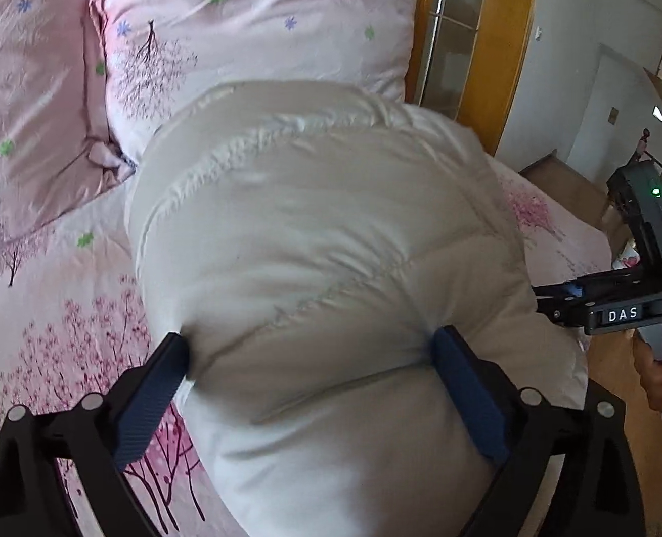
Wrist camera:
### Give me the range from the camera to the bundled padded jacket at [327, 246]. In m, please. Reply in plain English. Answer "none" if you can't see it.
Close to 0.115 m.

